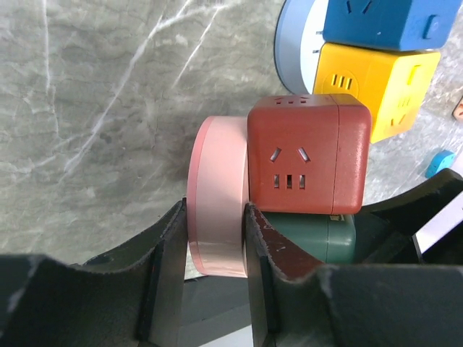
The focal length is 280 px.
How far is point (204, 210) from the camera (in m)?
0.14
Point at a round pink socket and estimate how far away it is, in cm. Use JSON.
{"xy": [218, 191], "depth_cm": 14.0}
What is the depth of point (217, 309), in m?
0.35
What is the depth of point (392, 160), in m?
0.45
